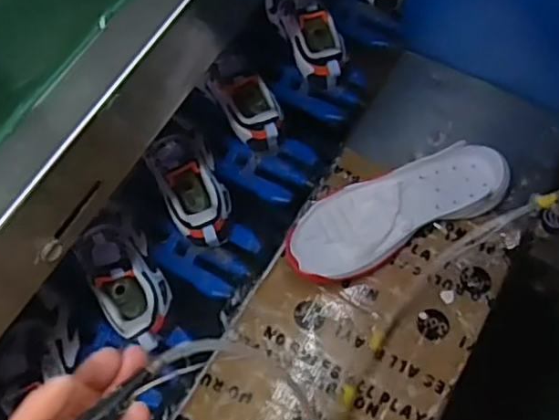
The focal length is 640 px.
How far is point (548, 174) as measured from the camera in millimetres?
730

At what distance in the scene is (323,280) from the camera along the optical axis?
676mm

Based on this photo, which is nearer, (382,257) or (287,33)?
(382,257)

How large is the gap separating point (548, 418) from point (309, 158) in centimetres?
88.2

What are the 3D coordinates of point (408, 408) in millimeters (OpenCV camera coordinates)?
(127, 194, 649)

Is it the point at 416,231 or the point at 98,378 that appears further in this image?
the point at 416,231

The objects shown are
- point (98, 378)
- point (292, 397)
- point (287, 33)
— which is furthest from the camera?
point (287, 33)

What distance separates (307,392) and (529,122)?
0.405 metres

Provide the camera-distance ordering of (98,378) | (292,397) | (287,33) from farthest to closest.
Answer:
(287,33), (292,397), (98,378)

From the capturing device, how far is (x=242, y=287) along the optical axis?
2.411ft

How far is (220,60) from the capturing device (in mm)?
735

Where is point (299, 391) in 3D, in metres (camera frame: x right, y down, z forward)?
(0.020, 0.181, 0.661)

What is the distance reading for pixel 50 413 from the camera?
1.019 feet

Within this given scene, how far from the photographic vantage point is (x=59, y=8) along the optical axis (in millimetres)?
425

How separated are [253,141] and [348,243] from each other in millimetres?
178

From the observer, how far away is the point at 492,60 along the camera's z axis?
0.765 m

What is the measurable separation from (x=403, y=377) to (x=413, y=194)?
193 millimetres

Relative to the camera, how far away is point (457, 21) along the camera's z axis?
0.759 meters

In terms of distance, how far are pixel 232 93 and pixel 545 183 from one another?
375 millimetres

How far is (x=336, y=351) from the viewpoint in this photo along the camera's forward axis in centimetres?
67.7

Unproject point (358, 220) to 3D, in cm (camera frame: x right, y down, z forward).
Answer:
(8.7, 1.1, 70.8)

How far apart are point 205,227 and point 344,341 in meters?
0.189
